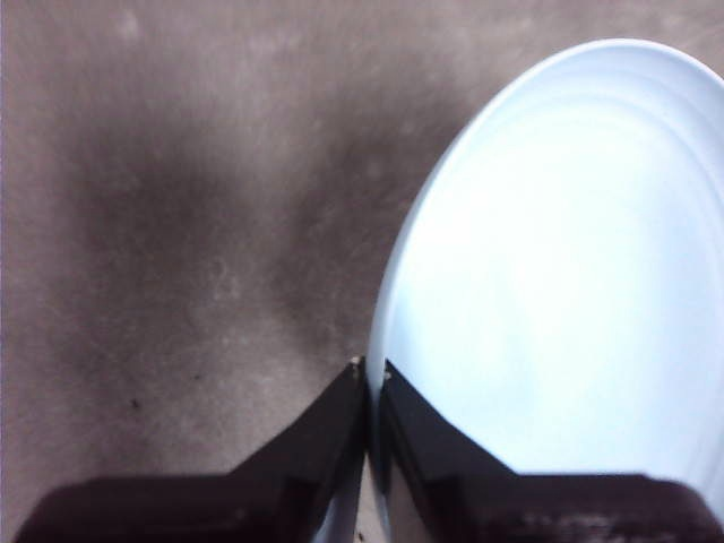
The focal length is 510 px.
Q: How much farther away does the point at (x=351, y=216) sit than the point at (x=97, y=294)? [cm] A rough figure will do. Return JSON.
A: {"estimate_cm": 4}
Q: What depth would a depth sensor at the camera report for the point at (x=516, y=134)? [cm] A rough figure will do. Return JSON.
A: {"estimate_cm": 16}
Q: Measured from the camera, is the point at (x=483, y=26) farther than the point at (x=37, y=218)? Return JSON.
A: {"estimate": true}
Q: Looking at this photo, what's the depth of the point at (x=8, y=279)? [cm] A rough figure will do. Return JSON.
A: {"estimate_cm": 24}
